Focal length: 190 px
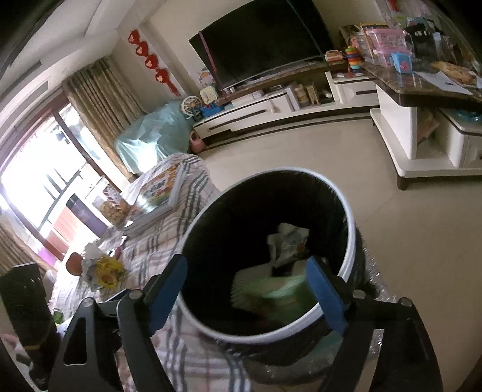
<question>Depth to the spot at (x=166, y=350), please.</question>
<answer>14.6 cm</answer>
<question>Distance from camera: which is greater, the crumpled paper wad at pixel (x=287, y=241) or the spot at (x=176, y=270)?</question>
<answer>The crumpled paper wad at pixel (x=287, y=241)</answer>
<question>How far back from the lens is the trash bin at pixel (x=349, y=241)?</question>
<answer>12.1 cm</answer>
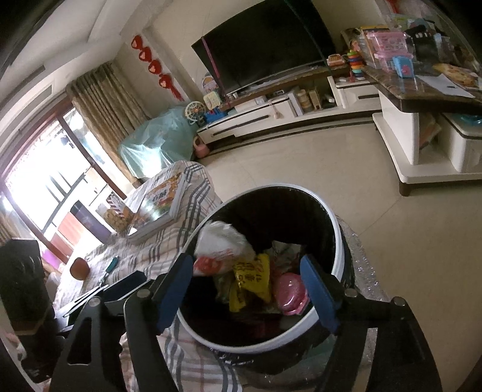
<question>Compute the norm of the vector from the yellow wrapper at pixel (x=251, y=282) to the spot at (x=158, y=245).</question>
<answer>21.0 cm</answer>
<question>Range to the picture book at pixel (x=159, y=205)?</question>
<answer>39.4 cm</answer>
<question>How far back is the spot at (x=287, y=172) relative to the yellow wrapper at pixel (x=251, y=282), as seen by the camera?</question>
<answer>95.9 cm</answer>
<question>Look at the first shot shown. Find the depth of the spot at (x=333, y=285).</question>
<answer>7.7 cm</answer>
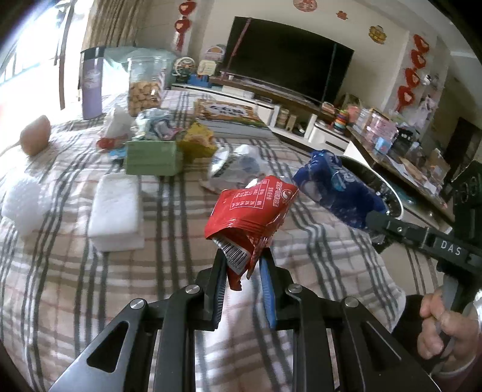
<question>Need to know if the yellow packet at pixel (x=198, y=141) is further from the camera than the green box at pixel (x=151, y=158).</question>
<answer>Yes</answer>
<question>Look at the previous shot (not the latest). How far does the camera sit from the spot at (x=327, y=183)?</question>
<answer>90.1 cm</answer>
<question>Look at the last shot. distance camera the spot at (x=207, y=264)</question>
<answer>16.2 cm</answer>
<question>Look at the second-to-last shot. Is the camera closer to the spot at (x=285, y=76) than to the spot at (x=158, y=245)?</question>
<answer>No</answer>
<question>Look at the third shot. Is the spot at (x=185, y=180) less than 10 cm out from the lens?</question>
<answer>No</answer>
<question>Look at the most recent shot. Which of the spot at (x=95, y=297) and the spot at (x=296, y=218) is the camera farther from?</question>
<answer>The spot at (x=296, y=218)</answer>
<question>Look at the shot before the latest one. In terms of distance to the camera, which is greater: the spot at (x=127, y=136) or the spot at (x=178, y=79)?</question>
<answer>The spot at (x=127, y=136)</answer>
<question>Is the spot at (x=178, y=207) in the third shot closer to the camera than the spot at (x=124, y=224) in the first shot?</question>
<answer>Yes</answer>
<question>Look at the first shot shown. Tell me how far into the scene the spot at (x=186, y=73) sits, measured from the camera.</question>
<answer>170.2 cm</answer>
